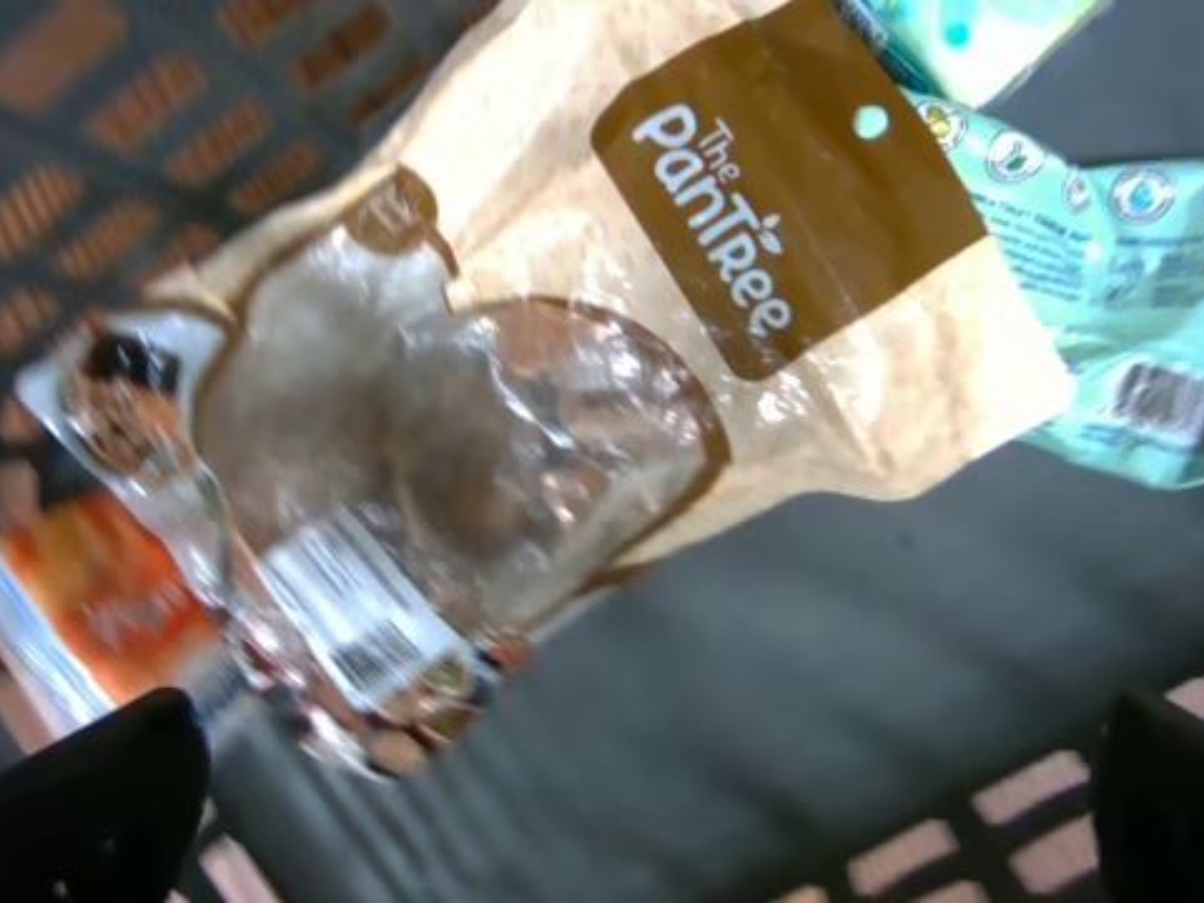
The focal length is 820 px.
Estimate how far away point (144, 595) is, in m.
0.218
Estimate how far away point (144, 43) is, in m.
0.151
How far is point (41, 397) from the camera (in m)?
0.214
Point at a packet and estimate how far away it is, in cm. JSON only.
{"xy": [1142, 242], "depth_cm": 18.3}
